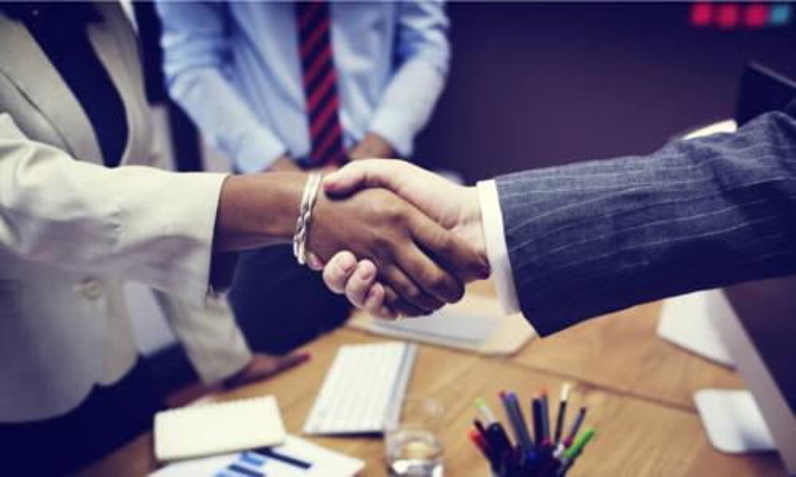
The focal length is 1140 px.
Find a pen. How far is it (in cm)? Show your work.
Location: (516, 422)
Endpoints: (502, 391), (529, 453)
Apparent size = sqrt((529 - 502)^2 + (453 - 391)^2) = 68 px
Actual size: about 7.7 cm
Depth = focal length * actual size / apparent size = 1140 * 7.7 / 68 = 129.1 cm
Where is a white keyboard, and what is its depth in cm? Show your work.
Location: (362, 390)
Endpoints: (306, 433), (413, 344)
Apparent size = sqrt((413 - 306)^2 + (433 - 344)^2) = 139 px
Actual size: about 18.8 cm
Depth = focal length * actual size / apparent size = 1140 * 18.8 / 139 = 154.2 cm
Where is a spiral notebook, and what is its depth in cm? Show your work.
Location: (217, 428)
Endpoints: (155, 438), (280, 418)
Apparent size = sqrt((280 - 155)^2 + (438 - 418)^2) = 127 px
Actual size: about 15.8 cm
Depth = focal length * actual size / apparent size = 1140 * 15.8 / 127 = 141.8 cm
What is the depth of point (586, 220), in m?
1.28
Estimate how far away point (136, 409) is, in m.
1.59
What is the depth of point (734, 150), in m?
1.29
